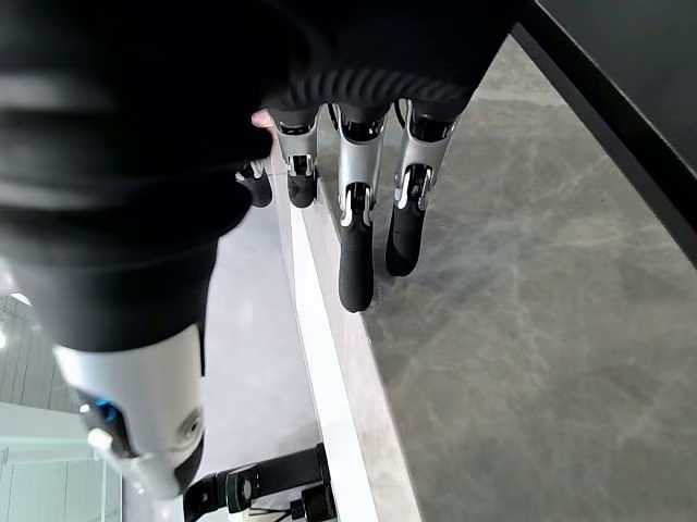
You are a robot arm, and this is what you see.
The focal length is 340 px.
Prompt: Depth estimate for the spot at (419, 475), please. Give it in m.
Response: Depth: 0.111 m.

Prompt: What depth does the camera see the spot at (366, 287) at (m)?
Response: Roughly 0.132 m.

Prompt: What's the depth of the spot at (669, 483) in this frame (m)?
Response: Around 0.118 m.

Prompt: Could you tell me how far apart the spot at (669, 483) and the spot at (366, 287) really are (m)?
Response: That's roughly 0.127 m.

Prompt: I'd like to know which is nearer the camera: the spot at (452, 289) or the spot at (441, 148).
Response: Should be the spot at (441, 148).

